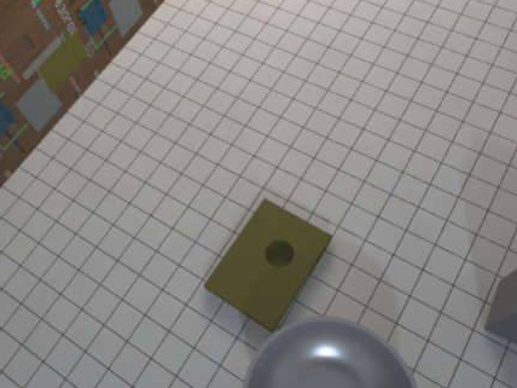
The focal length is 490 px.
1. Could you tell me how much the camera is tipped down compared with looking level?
64 deg
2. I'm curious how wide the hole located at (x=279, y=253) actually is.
21 mm
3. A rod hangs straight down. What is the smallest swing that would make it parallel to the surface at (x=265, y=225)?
90 deg
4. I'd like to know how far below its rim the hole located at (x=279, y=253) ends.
7 mm
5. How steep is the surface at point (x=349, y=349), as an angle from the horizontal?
46 deg
